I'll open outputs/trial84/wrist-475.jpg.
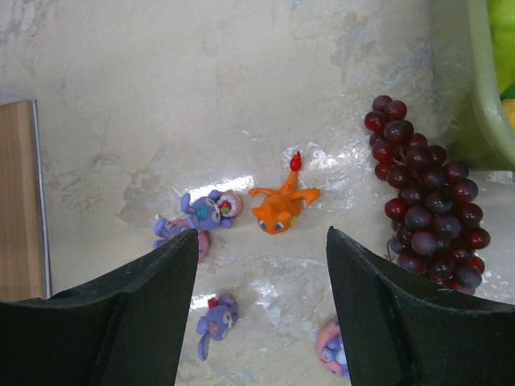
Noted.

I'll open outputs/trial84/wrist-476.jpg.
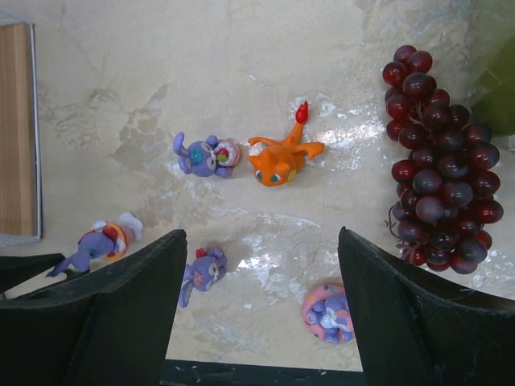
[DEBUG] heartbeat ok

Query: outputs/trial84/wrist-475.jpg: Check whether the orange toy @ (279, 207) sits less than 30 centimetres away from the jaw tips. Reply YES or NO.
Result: YES
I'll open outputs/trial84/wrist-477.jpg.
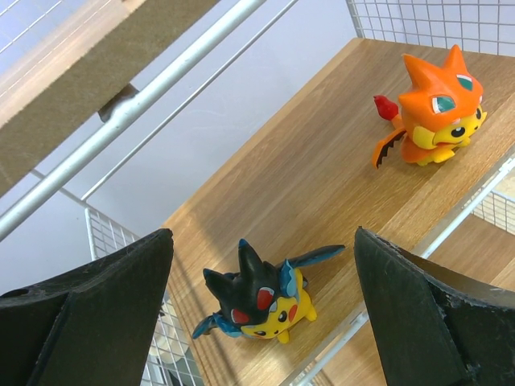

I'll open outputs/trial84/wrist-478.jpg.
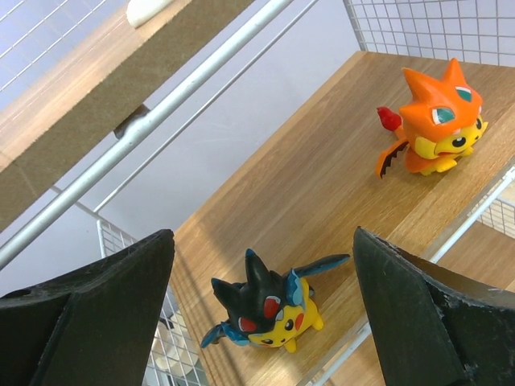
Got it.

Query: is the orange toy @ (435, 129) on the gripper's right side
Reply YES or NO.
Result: YES
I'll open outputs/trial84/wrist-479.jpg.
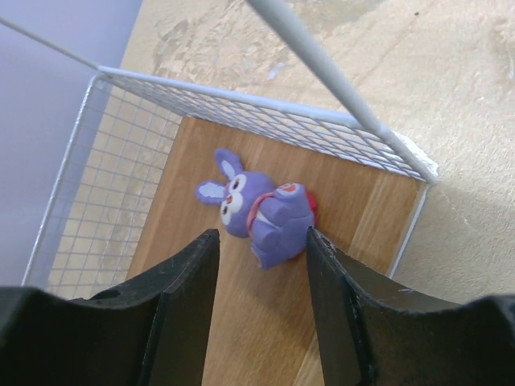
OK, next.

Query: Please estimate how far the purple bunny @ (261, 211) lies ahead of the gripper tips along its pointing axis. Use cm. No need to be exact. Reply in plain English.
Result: Still 1 centimetre.
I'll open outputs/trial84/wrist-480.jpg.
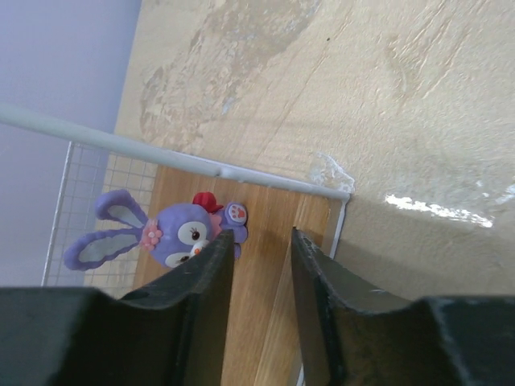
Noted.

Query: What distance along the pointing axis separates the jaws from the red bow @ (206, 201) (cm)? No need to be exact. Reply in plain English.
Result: 3 centimetres more.
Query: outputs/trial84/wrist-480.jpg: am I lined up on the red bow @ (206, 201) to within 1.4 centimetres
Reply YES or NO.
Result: NO
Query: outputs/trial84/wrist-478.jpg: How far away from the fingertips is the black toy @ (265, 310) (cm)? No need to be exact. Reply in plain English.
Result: About 4 centimetres straight-line.
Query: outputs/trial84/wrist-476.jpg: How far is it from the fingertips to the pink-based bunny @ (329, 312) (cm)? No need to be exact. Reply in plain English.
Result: Around 18 centimetres, I'd say.
